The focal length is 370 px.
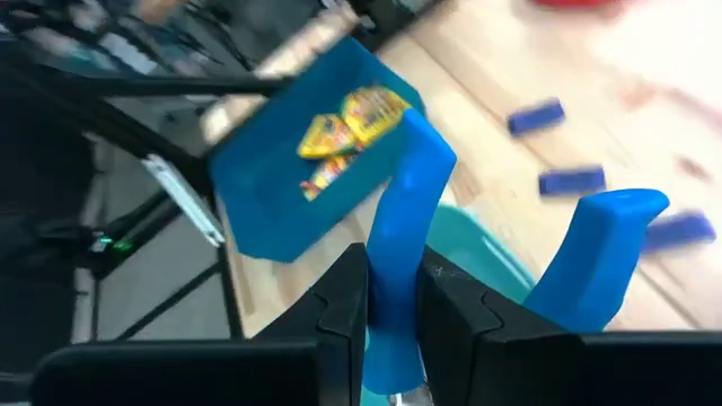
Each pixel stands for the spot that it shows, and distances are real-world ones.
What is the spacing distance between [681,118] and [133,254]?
765 millimetres

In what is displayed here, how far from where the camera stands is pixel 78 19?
132.2 centimetres

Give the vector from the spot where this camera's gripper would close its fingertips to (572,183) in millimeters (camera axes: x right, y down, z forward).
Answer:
(175, -33, 208)

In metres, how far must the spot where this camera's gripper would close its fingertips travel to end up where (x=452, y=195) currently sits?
0.280

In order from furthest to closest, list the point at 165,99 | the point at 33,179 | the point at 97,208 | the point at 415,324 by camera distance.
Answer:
the point at 97,208 → the point at 33,179 → the point at 165,99 → the point at 415,324

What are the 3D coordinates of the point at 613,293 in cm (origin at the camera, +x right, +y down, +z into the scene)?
(6.3, 2.3, 9.0)

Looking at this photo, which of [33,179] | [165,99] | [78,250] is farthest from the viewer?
[33,179]

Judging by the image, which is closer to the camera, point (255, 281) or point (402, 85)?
point (402, 85)

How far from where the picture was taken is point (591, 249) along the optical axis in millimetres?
90

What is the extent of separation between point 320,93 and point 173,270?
179.6cm

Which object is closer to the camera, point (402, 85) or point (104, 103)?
point (402, 85)

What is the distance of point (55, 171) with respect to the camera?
8.540 feet

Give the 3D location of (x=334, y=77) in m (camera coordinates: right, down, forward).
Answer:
(-0.031, -0.163, 0.488)

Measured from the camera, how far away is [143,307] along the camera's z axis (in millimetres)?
1932

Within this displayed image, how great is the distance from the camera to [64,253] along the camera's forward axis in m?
0.580

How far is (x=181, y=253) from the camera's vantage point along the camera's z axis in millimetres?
1977

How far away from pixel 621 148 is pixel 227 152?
17.56 inches

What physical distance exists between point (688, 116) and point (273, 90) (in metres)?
0.447

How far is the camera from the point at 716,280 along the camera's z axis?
0.248 metres

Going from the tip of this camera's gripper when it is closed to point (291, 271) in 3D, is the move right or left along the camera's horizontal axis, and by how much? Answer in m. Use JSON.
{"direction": "left", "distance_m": 0.089}

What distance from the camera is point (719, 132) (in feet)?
0.929

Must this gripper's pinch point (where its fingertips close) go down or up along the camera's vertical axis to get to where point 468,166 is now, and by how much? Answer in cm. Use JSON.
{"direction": "up", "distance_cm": 5.4}

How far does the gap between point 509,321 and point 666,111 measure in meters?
0.352

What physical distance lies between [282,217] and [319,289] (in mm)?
416

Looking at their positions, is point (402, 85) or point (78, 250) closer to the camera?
point (402, 85)

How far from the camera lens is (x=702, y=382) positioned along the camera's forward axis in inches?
1.41

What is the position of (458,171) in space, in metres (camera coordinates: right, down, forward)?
(0.104, -0.030, 0.383)
